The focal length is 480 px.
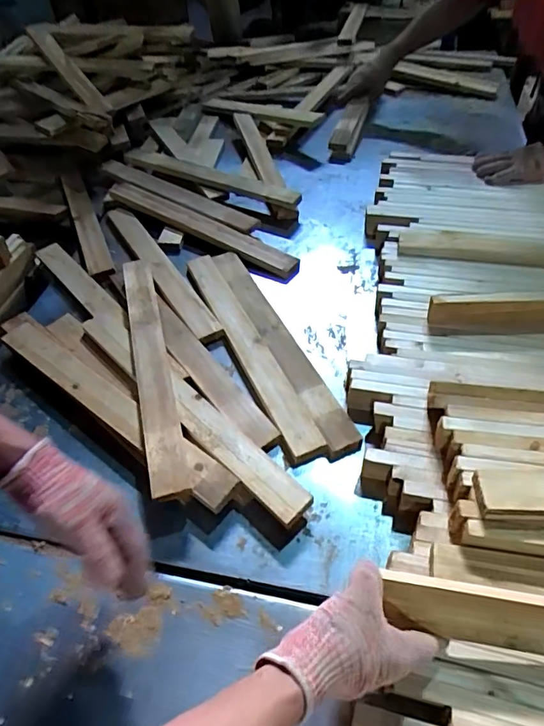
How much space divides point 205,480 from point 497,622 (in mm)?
347

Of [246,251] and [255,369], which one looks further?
[246,251]

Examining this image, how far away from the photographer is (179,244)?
99.2cm

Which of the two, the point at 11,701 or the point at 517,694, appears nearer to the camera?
the point at 517,694

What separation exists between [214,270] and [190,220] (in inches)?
6.52

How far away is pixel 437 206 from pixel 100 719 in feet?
3.23

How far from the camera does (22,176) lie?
124.8 centimetres

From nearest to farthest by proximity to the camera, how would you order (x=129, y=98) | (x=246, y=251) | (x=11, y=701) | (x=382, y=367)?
1. (x=11, y=701)
2. (x=382, y=367)
3. (x=246, y=251)
4. (x=129, y=98)

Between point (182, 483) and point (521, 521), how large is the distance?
0.38 m

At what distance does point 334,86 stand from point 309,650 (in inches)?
60.66

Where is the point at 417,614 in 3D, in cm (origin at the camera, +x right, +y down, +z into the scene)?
(13.6, 23.5, 44.9)

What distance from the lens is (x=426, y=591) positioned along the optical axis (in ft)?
1.47

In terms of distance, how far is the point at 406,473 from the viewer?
59.0cm

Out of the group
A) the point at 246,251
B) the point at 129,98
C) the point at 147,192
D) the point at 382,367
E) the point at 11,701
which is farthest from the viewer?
the point at 129,98

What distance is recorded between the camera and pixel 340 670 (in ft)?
1.22

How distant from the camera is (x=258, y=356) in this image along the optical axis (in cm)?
77.4

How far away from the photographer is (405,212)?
99.0cm

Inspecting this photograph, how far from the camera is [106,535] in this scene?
0.43m

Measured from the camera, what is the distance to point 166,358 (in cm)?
75.1

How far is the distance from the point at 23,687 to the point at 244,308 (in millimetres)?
594

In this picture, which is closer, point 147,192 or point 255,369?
point 255,369

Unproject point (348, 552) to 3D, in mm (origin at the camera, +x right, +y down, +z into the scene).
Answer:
(92, 227, 578)

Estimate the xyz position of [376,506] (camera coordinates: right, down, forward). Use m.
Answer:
(0.134, 0.184, 0.619)
